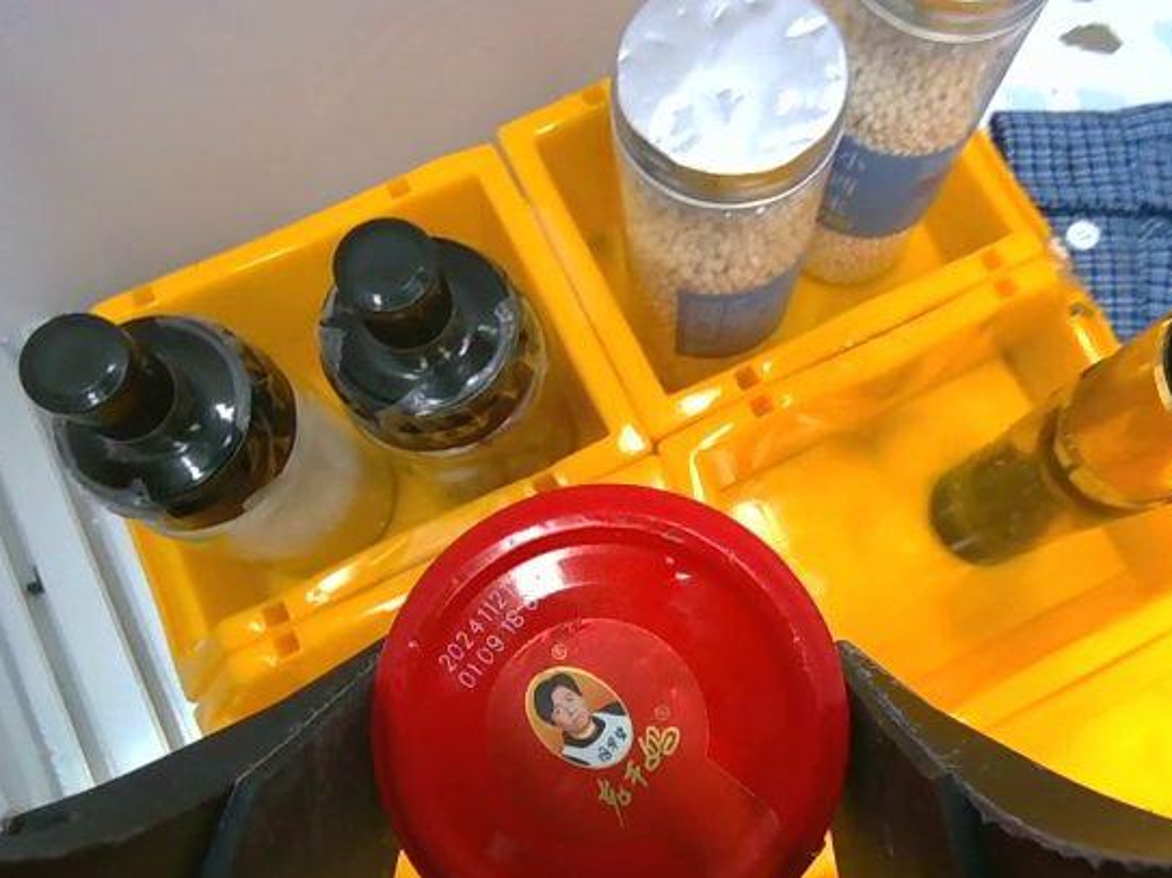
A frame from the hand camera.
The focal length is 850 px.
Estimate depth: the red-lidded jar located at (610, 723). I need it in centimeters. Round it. 11 cm.
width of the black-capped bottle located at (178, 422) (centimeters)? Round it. 6 cm.
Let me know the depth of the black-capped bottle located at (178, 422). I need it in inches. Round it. 9 in.
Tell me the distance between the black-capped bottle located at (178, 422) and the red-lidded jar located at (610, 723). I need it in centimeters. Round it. 17 cm.
